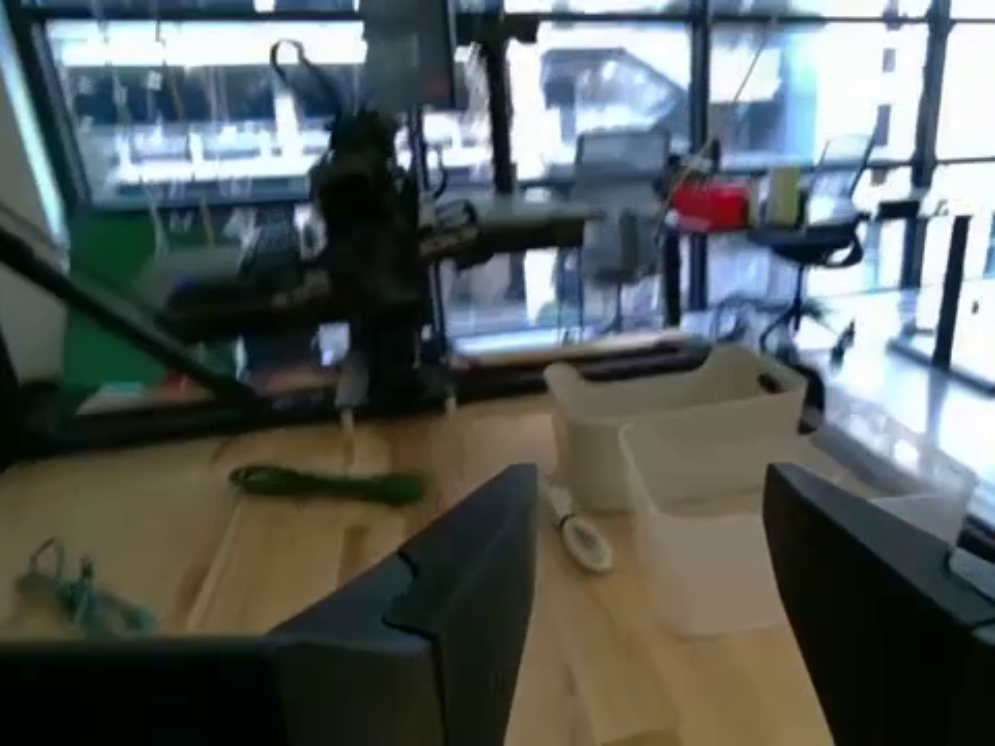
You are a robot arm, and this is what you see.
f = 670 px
The Euclidean distance from the gripper fingertips to the white bin at x=591, y=479 is 16.0in.
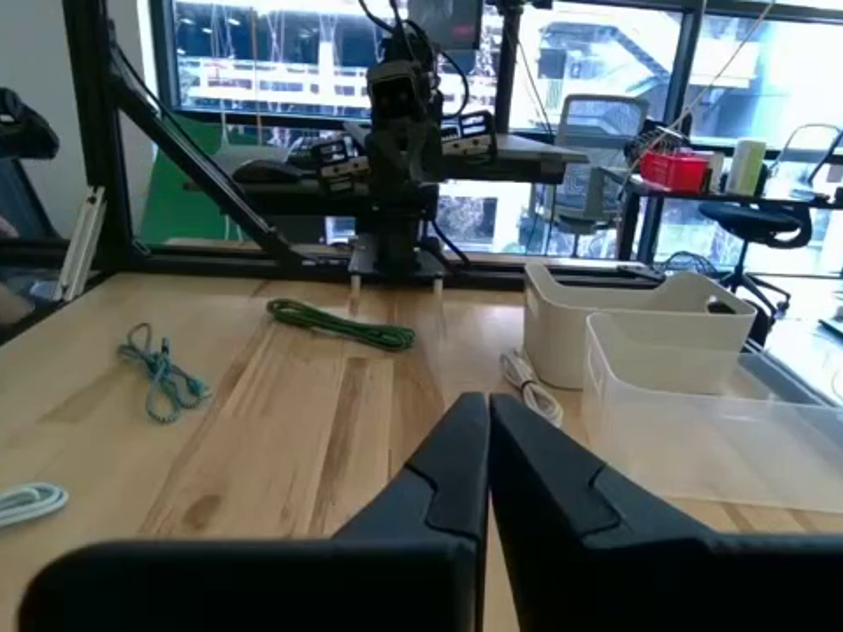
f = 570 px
The Euclidean distance from the gripper fingertips to the white bin at x=664, y=316 is 16.4in.
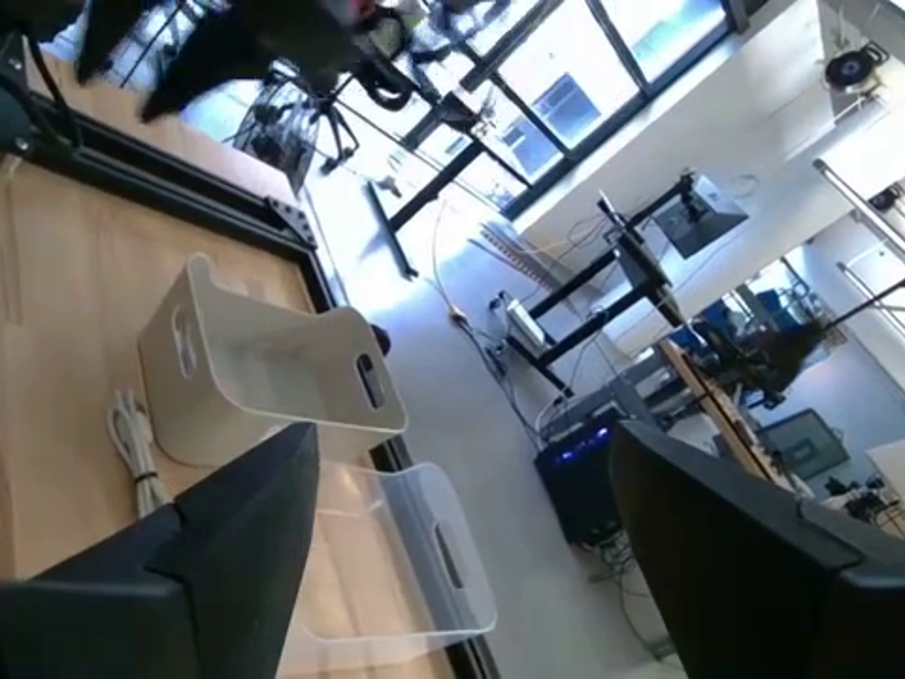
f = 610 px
The Euclidean distance from the gripper fingertips to the white bin at x=394, y=602 is 17.1in.
